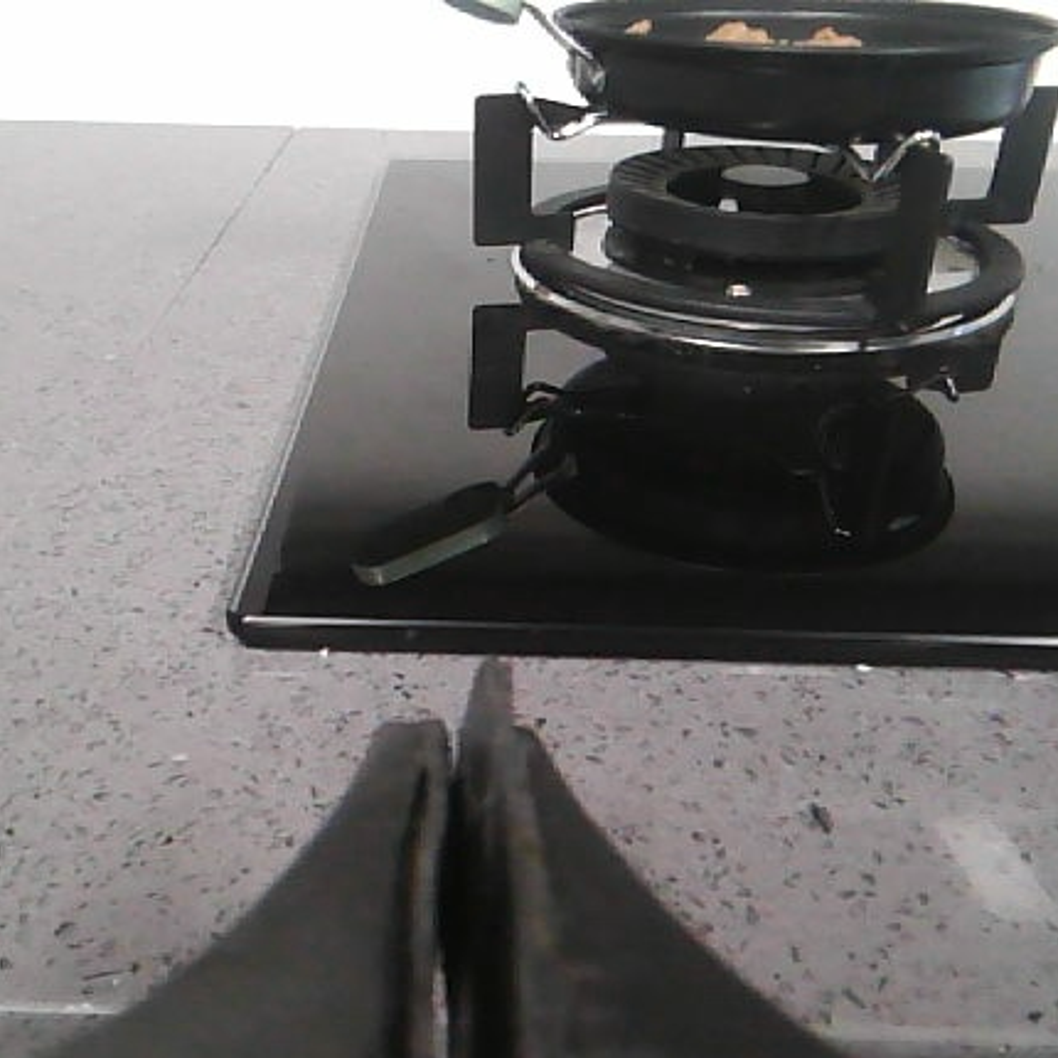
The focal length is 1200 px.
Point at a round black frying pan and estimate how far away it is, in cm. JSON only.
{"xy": [936, 67], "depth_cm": 34.0}
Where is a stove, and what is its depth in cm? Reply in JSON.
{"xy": [744, 399], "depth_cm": 34.7}
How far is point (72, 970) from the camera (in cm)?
17.3
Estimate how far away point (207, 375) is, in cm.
36.9
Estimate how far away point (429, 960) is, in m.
0.088
